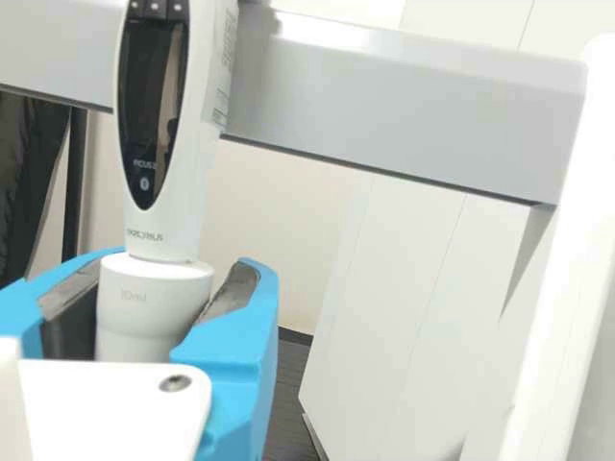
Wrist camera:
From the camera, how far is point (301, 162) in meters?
0.951 metres
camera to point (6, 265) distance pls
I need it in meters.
1.125 metres
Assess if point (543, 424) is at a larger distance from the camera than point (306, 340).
no
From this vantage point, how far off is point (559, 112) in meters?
0.143 metres
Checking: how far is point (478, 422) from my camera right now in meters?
0.163 metres
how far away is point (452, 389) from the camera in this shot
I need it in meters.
0.273 metres
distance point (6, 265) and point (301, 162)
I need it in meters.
0.843 metres
